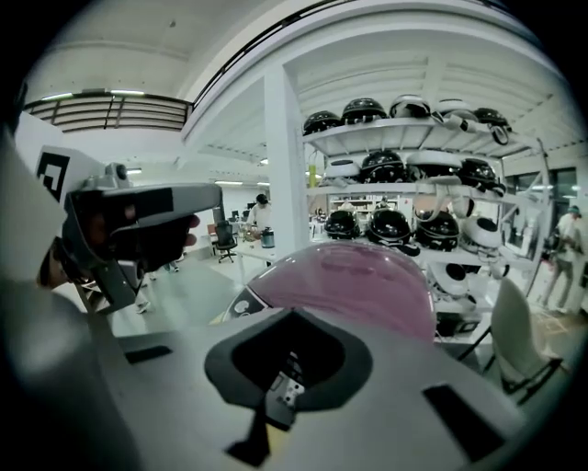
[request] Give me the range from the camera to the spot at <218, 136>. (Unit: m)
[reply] Approx. 2.17 m.
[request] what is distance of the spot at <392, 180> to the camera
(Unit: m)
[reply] Approx. 0.71 m.
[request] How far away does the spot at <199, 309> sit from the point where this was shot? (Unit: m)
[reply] Approx. 1.44 m.
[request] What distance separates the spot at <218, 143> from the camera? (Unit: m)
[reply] Approx. 2.43 m.
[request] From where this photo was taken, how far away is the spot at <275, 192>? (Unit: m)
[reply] Approx. 1.07 m.
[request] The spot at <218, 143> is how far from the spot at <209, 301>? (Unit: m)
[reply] Approx. 3.05 m.
